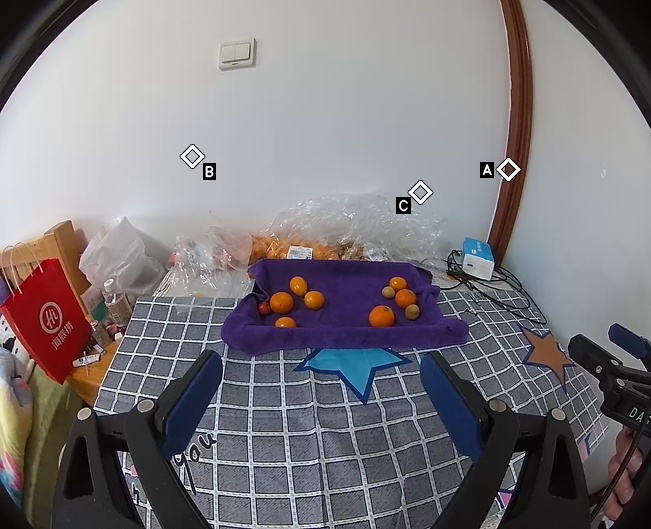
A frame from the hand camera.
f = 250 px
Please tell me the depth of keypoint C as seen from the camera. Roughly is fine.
62 cm
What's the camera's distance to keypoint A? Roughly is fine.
56 cm
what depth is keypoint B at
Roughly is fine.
52 cm
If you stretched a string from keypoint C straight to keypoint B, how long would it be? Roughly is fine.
62 cm
